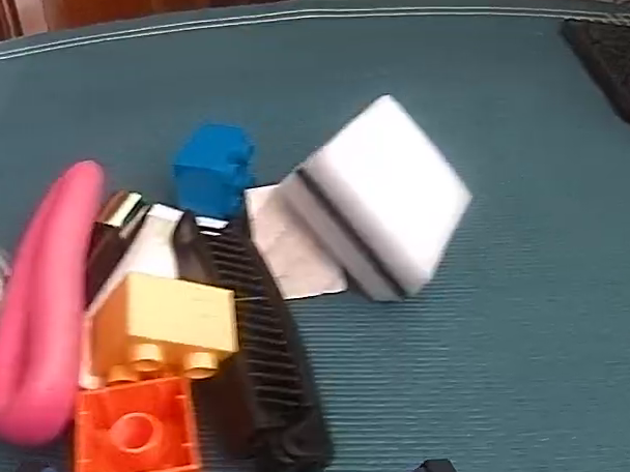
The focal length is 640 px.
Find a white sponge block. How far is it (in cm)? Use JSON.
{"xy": [381, 197], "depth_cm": 19.6}
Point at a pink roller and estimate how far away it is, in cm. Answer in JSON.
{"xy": [30, 370], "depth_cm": 16.7}
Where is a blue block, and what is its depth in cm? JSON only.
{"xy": [215, 165], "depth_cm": 23.7}
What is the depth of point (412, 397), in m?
0.184
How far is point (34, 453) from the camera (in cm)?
18.8
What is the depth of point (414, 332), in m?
0.203
